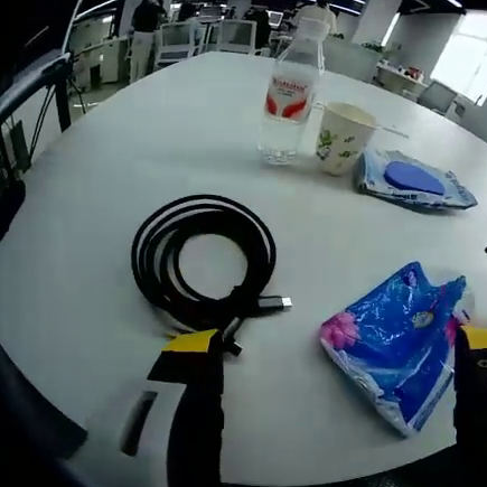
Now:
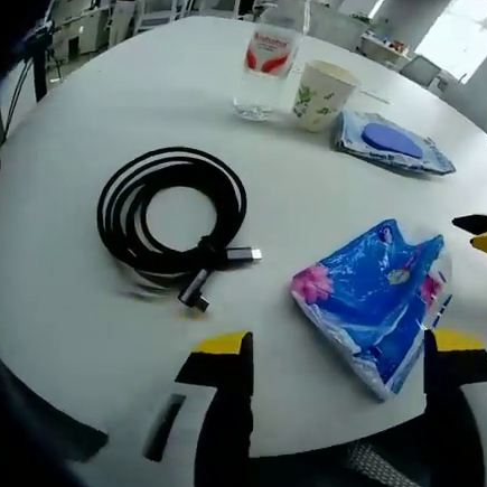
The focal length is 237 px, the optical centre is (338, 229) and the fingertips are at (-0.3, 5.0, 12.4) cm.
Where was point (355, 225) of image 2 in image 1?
[379, 269]
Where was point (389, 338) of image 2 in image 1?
[412, 380]
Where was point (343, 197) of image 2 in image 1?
[367, 242]
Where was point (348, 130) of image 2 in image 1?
[370, 171]
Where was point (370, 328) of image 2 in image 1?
[393, 371]
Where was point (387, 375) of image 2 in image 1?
[410, 414]
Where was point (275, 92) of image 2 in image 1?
[297, 136]
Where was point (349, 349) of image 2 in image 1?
[373, 393]
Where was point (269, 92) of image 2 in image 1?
[291, 137]
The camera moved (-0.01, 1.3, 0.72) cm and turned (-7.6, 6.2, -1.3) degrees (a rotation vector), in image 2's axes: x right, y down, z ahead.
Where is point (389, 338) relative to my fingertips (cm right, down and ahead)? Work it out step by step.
Match in image 1: (412, 380)
Lens distortion: too large to triangulate
Estimated depth ≈ 15.5 cm
Right of the camera ≈ 3.6 cm
Down from the camera ≈ 7.9 cm
From the fingertips = (right, down, depth) − fingertips = (3.6, 7.9, 15.5) − (-0.3, 5.0, 12.4) = (3.9, 2.9, 3.1) cm
Is that point where the fingertips would close? no
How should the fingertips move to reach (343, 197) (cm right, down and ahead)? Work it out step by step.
Match in image 1: (367, 242)
Lens distortion: small
Without the rotation = (367, 242) rotated by (7.6, -6.2, 1.3) degrees = (341, 211)
Parallax in y = 211 − 197 = 14 px
Pixels from centre = 211 − 229 = -18 px
Depth = (focal length × move down − pixels from centre × move ahead) / parallax = (237 × 1.3 − (-18) × 0.72) / 14 = (308.1 − (-12.96)) / 14 = 321.06 / 14 = 22.9 cm
Right of the camera = (x − centre x) × depth / focal length = (343 − 338) × 22.9 / 237 = 0.5 cm
Down from the camera = (y − centre y) × depth / focal length = (197 − 229) × 22.9 / 237 = -3.1 cm
From the fingertips = (right, down, depth) − fingertips = (0.5, -3.1, 22.9) − (-0.3, 5.0, 12.4) = (0.8, -8.1, 10.5) cm
Is that point where the fingertips would close? no
